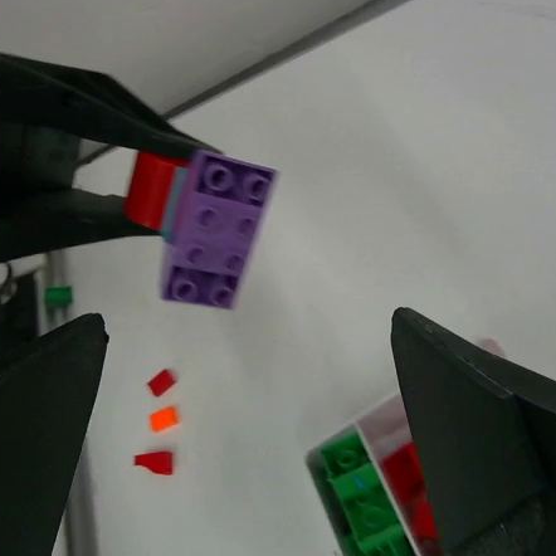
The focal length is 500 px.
The longest visible dimension of the purple brick at <225, 191> is 6 cm.
The true width of the purple brick at <225, 191> is 3 cm.
The purple brick at <225, 191> lies at roughly 19 cm from the camera.
